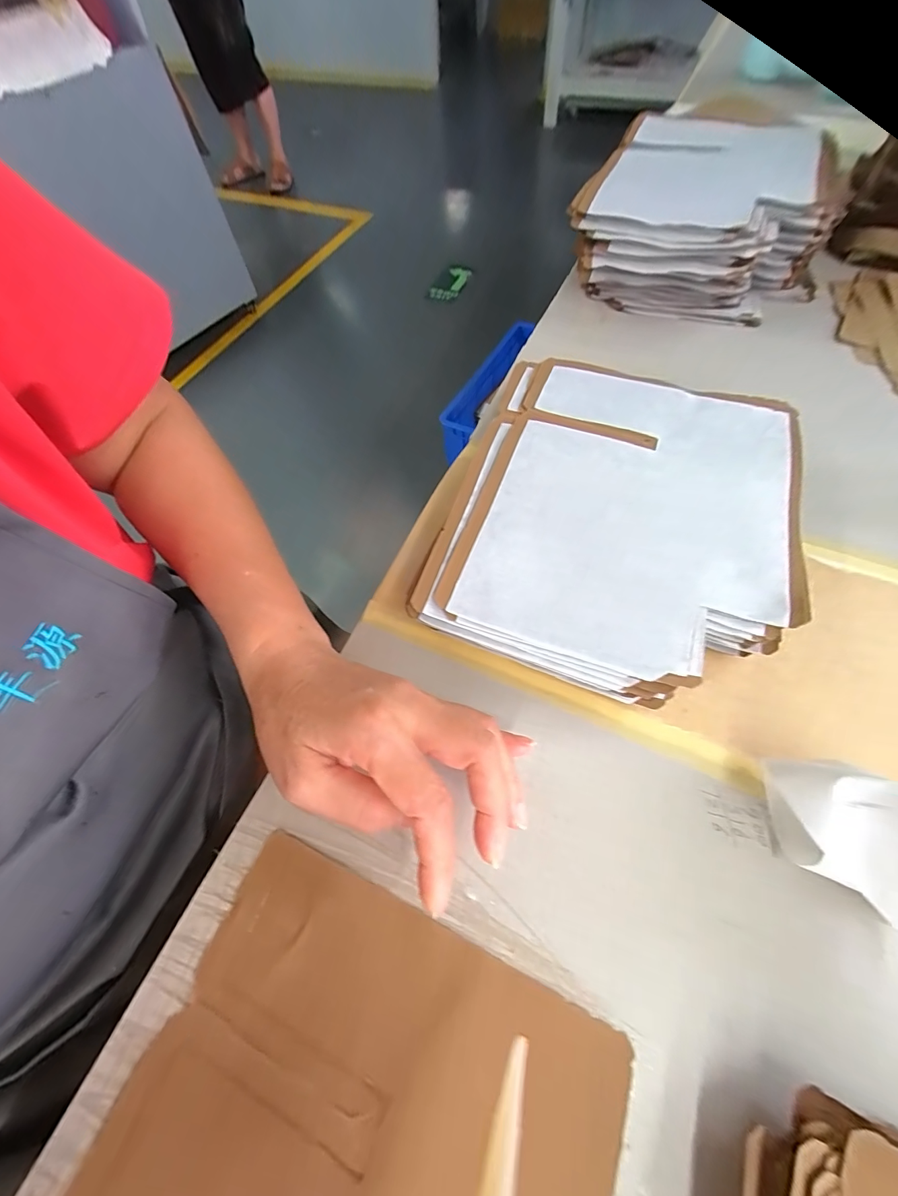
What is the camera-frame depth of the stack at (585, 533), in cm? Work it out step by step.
Edge pixels: (410, 596), (808, 593)
Actual size parallel to the image plane ≈ 27.6 cm
Apparent size = √((808 - 410)² + (596 - 593)²) = 398 px
Focal length ≈ 420 px
Distance from the camera = focal length · actual size / apparent size = 420 · 27.6 / 398 = 29.1 cm
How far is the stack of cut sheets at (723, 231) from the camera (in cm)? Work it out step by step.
Edge pixels: (568, 213), (841, 213)
Actual size parallel to the image plane ≈ 28.3 cm
Apparent size = 841 - 568 = 273 px
Distance from the camera = focal length · actual size / apparent size = 420 · 28.3 / 273 = 43.5 cm
